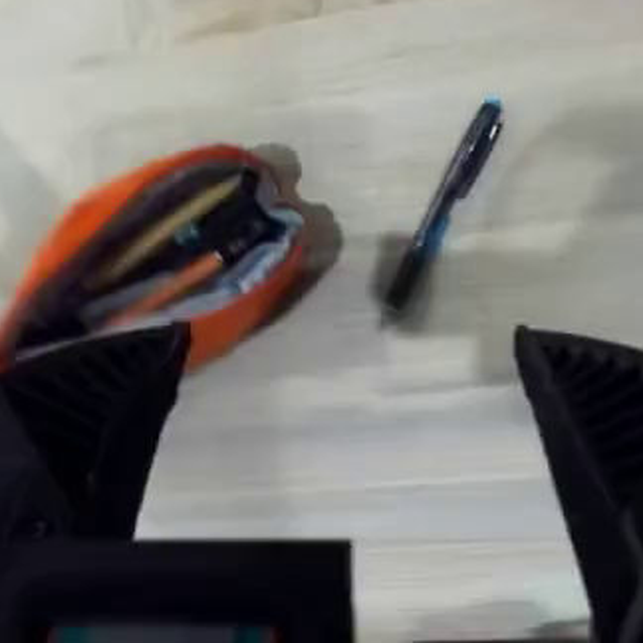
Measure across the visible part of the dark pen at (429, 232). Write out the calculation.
Real span ≈ 13.9 cm
Edge pixels: (385, 317), (499, 101)
Apparent span = √((499 − 385)² + (317 − 101)²) = 244 px
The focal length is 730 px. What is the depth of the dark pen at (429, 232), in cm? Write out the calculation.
Depth = focal length × real span ÷ apparent span = 730 × 13.9 ÷ 244 = 41.6 cm
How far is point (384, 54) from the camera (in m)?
0.417
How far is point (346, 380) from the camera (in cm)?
44.2
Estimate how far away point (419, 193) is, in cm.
42.1
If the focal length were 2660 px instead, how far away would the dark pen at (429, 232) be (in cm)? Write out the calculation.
Depth = focal length × real span ÷ apparent span = 2660 × 13.9 ÷ 244 = 151.5 cm
